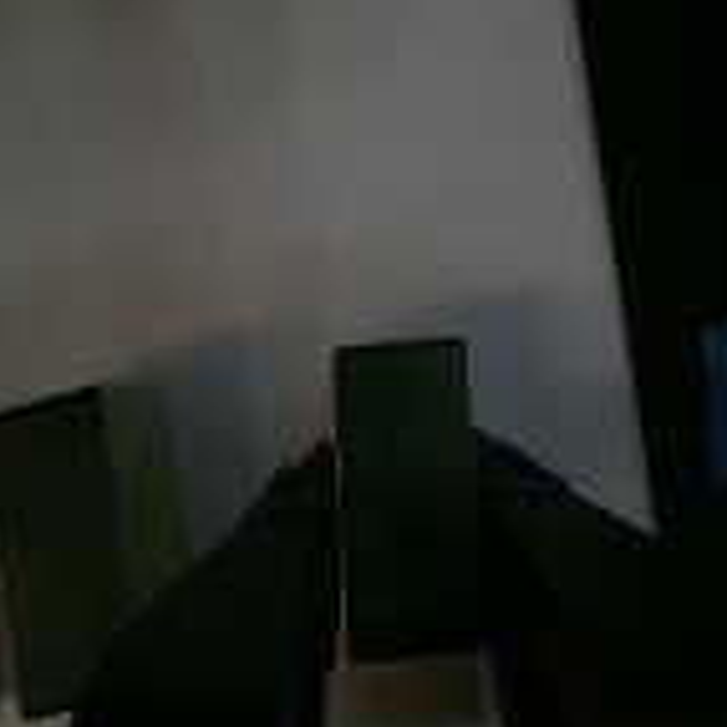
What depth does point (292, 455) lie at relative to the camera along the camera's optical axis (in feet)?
0.503

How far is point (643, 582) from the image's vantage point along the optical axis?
0.089 meters

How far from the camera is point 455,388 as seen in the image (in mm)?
113

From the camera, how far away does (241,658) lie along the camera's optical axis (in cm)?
8.1

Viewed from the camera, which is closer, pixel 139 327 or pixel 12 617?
pixel 12 617

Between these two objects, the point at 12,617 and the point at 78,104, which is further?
the point at 78,104

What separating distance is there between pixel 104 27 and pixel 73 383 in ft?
0.169

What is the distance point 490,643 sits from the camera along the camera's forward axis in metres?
0.123

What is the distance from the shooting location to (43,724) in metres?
0.153

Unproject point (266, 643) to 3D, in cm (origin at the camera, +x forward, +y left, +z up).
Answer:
(8.3, 1.0, -2.2)

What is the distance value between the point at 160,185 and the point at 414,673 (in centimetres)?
8.6

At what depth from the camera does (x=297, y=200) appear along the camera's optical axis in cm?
15.3

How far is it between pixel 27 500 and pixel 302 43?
0.080m

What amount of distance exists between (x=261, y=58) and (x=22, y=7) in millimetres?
47

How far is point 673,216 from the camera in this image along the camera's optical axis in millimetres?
154

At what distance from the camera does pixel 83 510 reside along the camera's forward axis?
0.119 m

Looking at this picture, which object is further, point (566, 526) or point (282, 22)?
point (282, 22)

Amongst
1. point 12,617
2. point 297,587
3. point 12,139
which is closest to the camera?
point 297,587

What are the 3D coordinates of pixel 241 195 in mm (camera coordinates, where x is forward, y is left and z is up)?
(153, 23, 24)

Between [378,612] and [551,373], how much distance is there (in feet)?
0.197

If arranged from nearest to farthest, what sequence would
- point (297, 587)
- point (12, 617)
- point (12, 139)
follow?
point (297, 587)
point (12, 617)
point (12, 139)

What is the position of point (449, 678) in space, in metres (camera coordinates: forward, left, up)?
(0.154, -0.017, -0.046)
